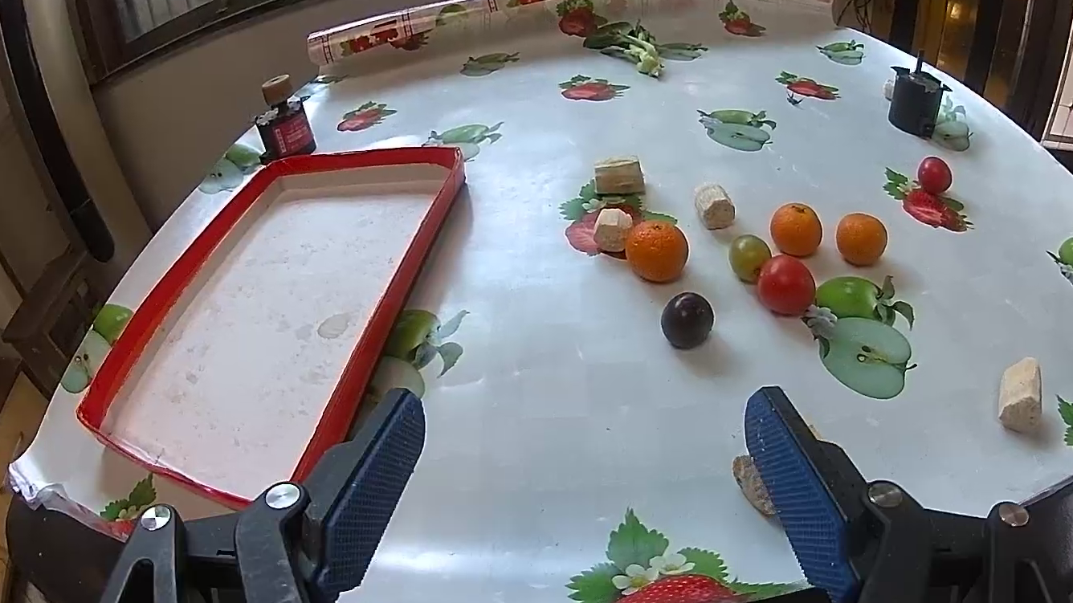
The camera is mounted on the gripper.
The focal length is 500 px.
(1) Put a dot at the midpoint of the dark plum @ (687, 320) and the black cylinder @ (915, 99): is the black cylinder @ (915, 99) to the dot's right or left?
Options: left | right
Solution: right
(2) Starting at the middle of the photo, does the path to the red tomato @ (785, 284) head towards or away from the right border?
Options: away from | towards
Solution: towards
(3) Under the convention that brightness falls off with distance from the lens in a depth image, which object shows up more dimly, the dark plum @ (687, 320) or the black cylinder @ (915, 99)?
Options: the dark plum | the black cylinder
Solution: the black cylinder
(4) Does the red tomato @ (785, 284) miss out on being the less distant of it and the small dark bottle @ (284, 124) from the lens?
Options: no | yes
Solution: no
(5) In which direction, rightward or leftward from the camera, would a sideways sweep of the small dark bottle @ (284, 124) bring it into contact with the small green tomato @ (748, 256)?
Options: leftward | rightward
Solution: rightward
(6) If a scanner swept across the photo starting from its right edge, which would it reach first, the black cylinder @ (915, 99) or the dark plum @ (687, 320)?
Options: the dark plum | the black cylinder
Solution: the black cylinder
